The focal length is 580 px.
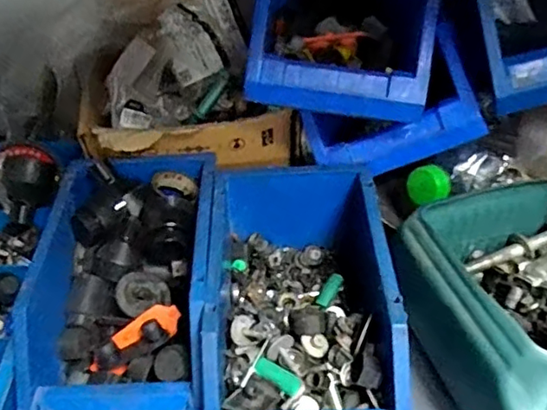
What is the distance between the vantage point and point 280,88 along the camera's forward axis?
499 mm

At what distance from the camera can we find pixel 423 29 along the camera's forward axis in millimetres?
496

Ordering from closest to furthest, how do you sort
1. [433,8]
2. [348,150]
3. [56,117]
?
1. [433,8]
2. [348,150]
3. [56,117]

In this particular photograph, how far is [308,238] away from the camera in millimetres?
592

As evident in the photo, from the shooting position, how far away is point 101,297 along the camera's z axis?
51.7 cm

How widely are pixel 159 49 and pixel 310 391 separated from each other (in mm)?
421

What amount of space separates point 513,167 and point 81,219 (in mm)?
411

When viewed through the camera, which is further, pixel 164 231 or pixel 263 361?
pixel 164 231

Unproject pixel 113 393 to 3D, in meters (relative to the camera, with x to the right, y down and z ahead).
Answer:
(-0.124, 0.147, 0.448)

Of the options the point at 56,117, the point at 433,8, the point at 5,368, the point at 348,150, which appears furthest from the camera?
the point at 56,117

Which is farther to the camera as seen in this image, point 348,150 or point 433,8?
point 348,150

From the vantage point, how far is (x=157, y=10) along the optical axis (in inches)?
26.22

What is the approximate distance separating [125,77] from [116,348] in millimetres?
324

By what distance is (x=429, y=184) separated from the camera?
1.779 ft

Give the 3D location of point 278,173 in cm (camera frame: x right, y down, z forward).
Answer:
(0.4, -3.1, 56.6)

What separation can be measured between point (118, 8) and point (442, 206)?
0.42m

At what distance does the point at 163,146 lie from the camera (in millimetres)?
551

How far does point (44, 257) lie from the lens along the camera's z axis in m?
0.47

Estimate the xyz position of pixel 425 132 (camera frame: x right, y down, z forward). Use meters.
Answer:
(0.138, -0.066, 0.529)

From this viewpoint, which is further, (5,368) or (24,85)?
(24,85)

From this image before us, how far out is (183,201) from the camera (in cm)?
52.9

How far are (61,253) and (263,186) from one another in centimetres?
19.8

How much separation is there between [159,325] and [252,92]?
21.2 centimetres
